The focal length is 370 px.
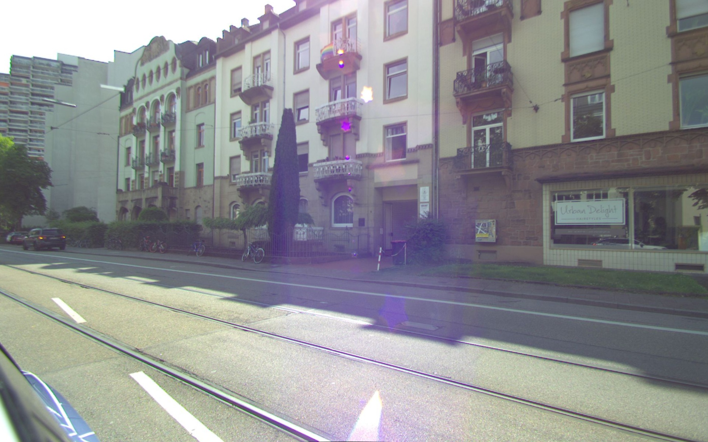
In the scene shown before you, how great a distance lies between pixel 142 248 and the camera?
2598 centimetres

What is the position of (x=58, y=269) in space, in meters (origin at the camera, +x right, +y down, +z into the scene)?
(-11.59, 1.92, 14.70)

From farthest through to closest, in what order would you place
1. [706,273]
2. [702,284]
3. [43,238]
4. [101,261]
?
[43,238], [101,261], [706,273], [702,284]

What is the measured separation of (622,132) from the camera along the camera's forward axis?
14.2 meters

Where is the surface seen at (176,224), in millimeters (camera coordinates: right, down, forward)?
(-13150, 329, 28123)

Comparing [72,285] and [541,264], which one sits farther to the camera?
[541,264]

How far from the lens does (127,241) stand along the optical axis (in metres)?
26.8

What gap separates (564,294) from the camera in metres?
9.40

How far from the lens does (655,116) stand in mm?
13653

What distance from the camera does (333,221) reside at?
22806mm

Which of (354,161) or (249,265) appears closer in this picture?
(249,265)

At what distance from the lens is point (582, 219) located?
1488 cm

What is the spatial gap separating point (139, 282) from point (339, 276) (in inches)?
252

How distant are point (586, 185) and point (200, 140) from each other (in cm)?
3012

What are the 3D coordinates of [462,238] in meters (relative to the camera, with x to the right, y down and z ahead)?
(5.55, 0.88, 17.91)

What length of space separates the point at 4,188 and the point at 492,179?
57.9 meters

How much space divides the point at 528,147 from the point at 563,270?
5935 mm

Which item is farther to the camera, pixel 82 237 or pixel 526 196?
pixel 82 237

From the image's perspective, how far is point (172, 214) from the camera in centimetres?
3409

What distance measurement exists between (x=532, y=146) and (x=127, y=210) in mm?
36442

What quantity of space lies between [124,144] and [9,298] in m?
40.1

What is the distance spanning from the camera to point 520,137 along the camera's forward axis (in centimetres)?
1644

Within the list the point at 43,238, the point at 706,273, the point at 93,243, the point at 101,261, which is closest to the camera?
the point at 706,273
